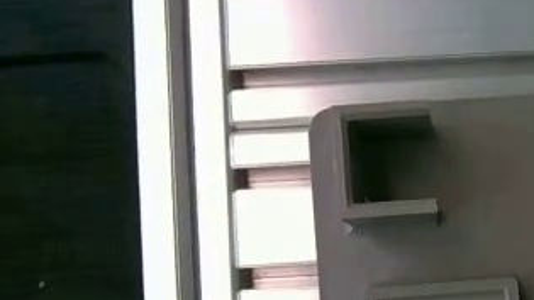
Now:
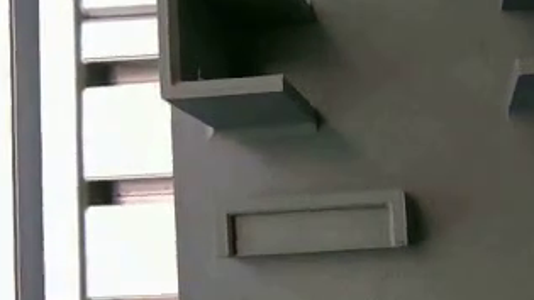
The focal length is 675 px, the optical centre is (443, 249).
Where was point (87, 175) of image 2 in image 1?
[237, 265]
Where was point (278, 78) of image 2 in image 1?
[433, 202]
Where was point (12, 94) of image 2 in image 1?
[173, 196]
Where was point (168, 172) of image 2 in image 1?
[302, 260]
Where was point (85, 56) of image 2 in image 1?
[233, 164]
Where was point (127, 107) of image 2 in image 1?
[273, 207]
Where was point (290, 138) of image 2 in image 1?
[416, 233]
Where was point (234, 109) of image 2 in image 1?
[386, 220]
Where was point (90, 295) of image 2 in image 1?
out of view
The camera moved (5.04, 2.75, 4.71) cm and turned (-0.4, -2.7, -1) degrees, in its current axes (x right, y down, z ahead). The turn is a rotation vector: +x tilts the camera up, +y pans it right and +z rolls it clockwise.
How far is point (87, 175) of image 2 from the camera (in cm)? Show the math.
Match in image 1: (237, 265)
Lens distortion: small
With the camera's turn undone = (237, 265) rotated by (0.4, 2.7, 1) degrees = (271, 257)
Disparity in x = 271 - 87 = 184 px
Pixels from centre = 271 - 443 = -172 px
Depth = (focal length · move right - pixels from centre · move ahead) / disparity = (675 · 5.04 - (-172) · 4.71) / 184 = (3402 - (-810.12)) / 184 = 4212.12 / 184 = 22.9 cm
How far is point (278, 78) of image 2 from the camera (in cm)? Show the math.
Match in image 1: (433, 202)
Lens distortion: small
With the camera's turn undone = (433, 202) rotated by (0.4, 2.7, 1) degrees = (466, 197)
Disparity in x = 466 - 278 = 188 px
Pixels from centre = 466 - 443 = 23 px
Depth = (focal length · move right - pixels from centre · move ahead) / disparity = (675 · 5.04 - 23 · 4.71) / 188 = (3402 - 108.33) / 188 = 3293.67 / 188 = 17.5 cm
